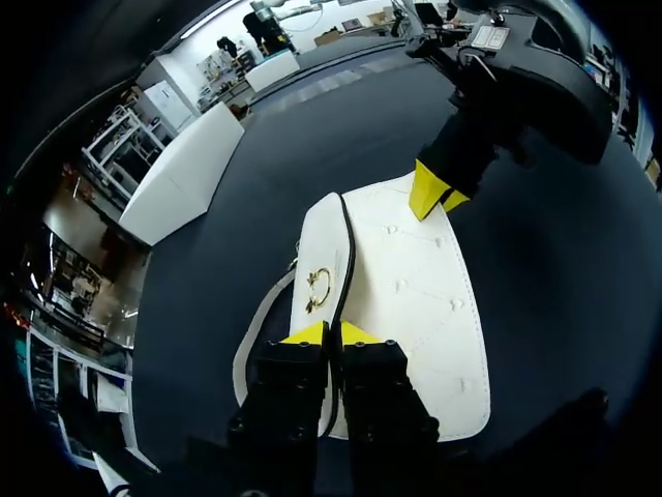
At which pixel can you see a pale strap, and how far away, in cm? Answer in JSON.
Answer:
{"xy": [259, 322], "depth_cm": 24.0}

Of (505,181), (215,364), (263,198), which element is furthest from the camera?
(263,198)

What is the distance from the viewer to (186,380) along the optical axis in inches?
9.14

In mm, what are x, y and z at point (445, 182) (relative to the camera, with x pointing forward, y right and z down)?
(141, 85, -47)

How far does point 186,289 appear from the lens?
0.333m

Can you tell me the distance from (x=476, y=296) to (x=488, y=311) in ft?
0.063

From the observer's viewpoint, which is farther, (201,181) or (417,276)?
(201,181)

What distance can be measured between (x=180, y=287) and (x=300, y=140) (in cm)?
39.1

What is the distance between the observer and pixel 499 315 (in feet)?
0.484

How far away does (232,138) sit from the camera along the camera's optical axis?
56.7 centimetres

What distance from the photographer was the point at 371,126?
0.360 metres

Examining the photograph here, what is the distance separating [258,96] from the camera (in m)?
0.995

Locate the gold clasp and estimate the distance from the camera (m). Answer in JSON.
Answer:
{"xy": [318, 285], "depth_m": 0.162}

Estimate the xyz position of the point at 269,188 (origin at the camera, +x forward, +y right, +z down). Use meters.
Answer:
(0.375, -0.110, -0.104)

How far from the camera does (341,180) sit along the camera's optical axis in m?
0.310

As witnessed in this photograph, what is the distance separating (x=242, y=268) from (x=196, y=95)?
587.9 centimetres

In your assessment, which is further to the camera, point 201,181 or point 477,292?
point 201,181

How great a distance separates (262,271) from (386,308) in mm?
191

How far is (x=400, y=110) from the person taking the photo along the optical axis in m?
0.361
